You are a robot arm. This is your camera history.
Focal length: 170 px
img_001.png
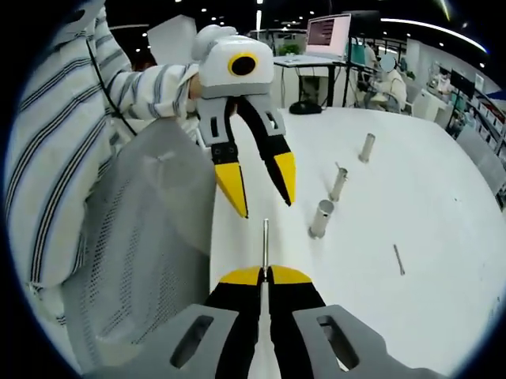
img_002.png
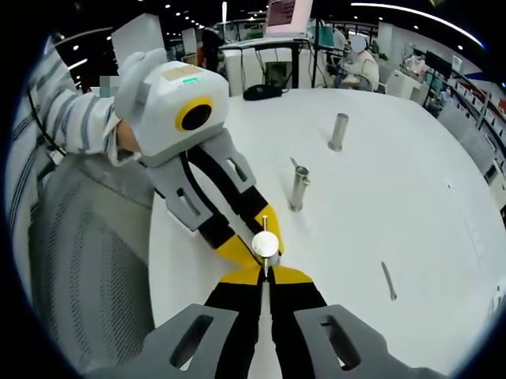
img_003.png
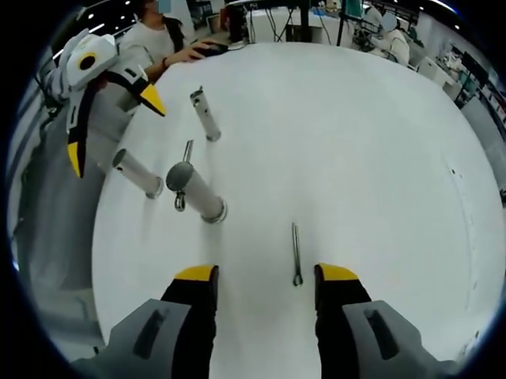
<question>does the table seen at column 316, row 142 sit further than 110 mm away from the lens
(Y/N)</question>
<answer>Y</answer>
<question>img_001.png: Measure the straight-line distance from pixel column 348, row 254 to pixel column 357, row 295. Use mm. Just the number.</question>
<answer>61</answer>
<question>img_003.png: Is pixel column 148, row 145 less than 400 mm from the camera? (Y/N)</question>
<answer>Y</answer>
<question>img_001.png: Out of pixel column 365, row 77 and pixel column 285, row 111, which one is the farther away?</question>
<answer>pixel column 365, row 77</answer>
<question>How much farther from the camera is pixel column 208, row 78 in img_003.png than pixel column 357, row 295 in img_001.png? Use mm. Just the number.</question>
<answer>100</answer>
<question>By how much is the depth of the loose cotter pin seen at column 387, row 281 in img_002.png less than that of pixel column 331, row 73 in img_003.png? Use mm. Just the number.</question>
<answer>108</answer>
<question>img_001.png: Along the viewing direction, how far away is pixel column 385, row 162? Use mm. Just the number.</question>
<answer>312</answer>
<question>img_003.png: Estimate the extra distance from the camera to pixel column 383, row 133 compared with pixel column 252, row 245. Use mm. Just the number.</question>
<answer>40</answer>
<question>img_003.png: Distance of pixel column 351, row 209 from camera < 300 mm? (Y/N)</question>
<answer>Y</answer>
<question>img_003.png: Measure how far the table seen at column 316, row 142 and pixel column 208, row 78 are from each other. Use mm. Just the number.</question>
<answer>252</answer>
